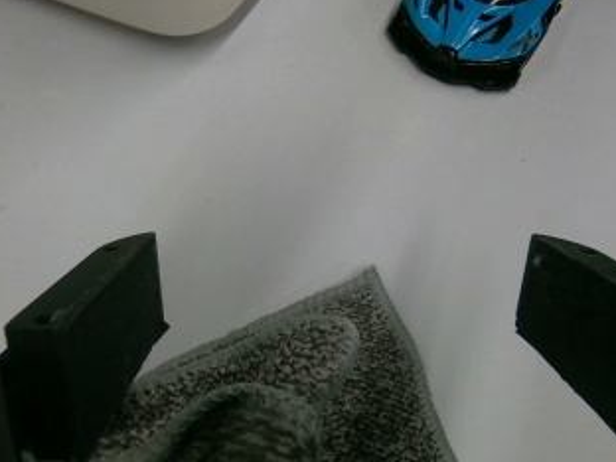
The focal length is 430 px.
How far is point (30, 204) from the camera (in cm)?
17.1
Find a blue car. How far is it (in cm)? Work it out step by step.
Pixel: (476, 26)
Edges: (393, 39), (541, 39)
Apparent span = 541 - 393 = 148 px
Actual span ≈ 6.6 cm
Depth = focal length × actual span / apparent span = 430 × 6.6 / 148 = 19.2 cm
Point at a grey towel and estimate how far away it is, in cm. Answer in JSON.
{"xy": [318, 382], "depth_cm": 10.4}
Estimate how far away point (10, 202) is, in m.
0.171
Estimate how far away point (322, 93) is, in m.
0.200
